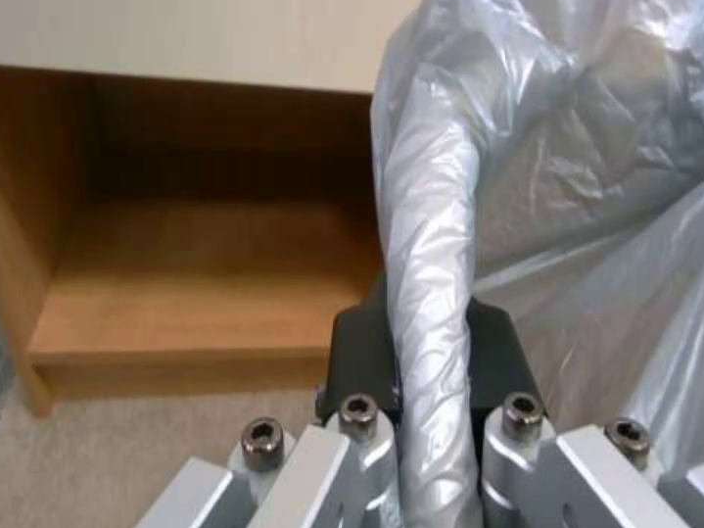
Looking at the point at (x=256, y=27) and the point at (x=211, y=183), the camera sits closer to the point at (x=256, y=27).
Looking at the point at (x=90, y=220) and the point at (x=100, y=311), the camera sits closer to the point at (x=100, y=311).
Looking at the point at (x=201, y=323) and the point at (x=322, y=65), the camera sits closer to the point at (x=322, y=65).
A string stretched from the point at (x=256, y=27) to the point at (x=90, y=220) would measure 331 millimeters.
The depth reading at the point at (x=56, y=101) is 502 millimeters.
